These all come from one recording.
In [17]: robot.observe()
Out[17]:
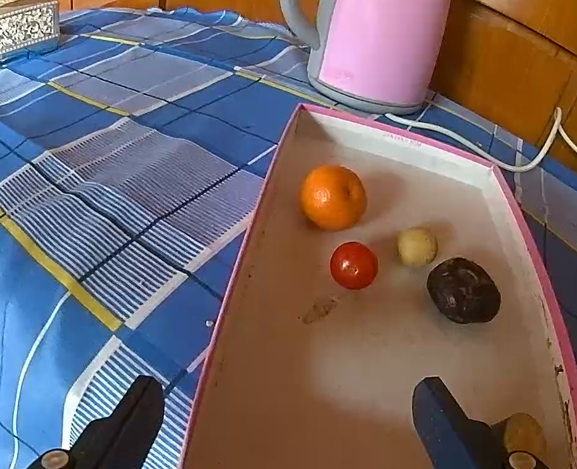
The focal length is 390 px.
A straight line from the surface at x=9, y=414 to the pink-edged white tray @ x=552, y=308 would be 33.2 cm long.
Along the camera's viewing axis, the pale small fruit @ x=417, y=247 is 22.1 cm out.
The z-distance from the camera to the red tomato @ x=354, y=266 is 19.8 cm.
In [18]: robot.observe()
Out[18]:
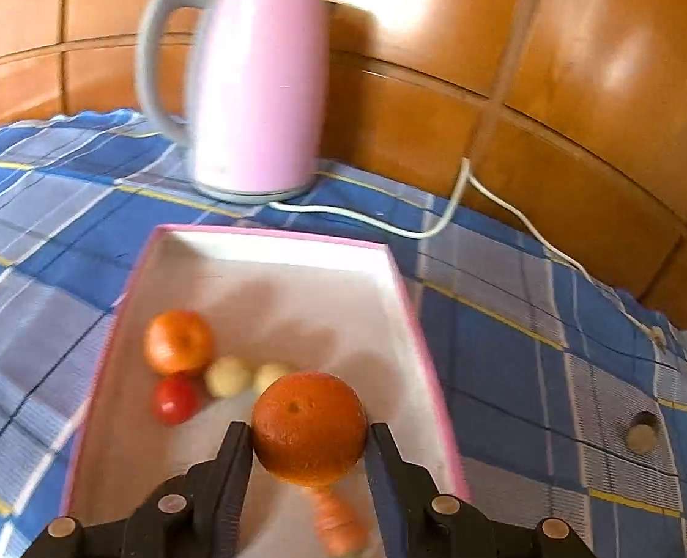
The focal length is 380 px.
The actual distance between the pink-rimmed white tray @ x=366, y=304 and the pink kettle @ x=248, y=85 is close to 22.3 cm.
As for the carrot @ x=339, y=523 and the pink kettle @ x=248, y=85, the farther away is the pink kettle.
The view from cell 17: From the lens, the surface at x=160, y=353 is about 16.3 cm away.
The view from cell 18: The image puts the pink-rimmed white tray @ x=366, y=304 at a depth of 29.0 cm.
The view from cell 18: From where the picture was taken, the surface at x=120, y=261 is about 27.3 cm away.
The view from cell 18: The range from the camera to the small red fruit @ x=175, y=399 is 17.0 cm.
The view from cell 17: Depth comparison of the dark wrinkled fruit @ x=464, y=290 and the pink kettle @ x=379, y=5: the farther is the pink kettle.
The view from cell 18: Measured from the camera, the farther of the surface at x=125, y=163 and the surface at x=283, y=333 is the surface at x=125, y=163.
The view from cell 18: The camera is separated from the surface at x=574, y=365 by 32.1 cm.
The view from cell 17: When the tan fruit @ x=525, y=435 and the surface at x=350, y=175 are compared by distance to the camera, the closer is the tan fruit @ x=525, y=435.
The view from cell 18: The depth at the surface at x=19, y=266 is 24.3 cm.
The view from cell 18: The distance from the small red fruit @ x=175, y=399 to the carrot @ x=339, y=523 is 10.2 cm.
